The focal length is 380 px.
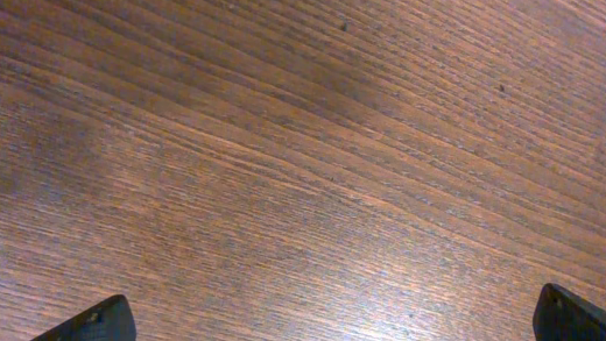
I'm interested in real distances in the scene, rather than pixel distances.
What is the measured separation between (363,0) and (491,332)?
0.474 ft

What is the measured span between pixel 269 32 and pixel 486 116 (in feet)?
0.30

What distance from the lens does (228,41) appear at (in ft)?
0.43

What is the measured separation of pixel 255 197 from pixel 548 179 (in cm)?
12.2

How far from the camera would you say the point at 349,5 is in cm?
13.7

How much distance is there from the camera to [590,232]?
0.16 m

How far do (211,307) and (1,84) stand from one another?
98mm

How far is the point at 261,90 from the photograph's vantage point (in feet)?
0.44

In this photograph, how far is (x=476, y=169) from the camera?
0.15 m

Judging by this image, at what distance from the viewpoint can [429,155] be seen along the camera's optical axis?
5.71 inches

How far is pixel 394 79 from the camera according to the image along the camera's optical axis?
0.463ft

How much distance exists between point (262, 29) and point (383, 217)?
8.1 centimetres

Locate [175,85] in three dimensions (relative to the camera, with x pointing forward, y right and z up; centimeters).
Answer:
(13.0, -4.3, 2.8)

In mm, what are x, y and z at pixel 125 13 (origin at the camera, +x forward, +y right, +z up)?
(127, -57, 51)

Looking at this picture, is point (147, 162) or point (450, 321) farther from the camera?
point (450, 321)

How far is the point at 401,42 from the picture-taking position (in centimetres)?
14.1

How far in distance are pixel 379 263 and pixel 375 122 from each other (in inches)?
2.14

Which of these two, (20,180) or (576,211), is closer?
(20,180)

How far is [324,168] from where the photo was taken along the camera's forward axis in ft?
0.46

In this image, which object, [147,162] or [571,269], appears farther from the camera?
[571,269]

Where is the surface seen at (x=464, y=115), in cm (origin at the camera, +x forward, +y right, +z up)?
(14.6, 6.4, 2.2)
